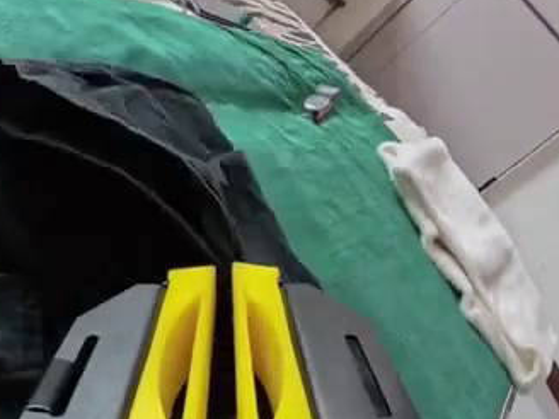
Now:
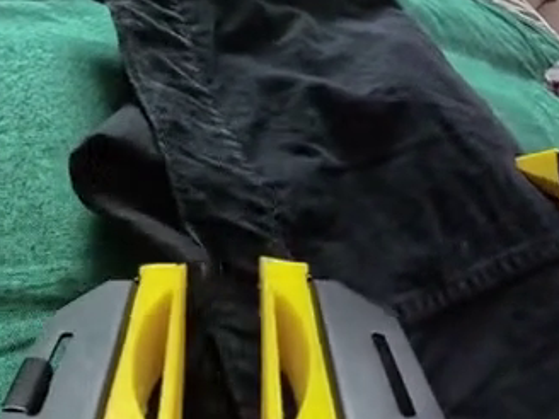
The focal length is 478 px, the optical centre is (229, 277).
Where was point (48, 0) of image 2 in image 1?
out of view
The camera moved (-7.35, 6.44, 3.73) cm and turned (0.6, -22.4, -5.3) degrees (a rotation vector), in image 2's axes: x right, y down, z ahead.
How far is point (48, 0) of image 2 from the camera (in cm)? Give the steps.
Same point in image 1: out of view, so can't triangulate
Depth ~ 28.0 cm
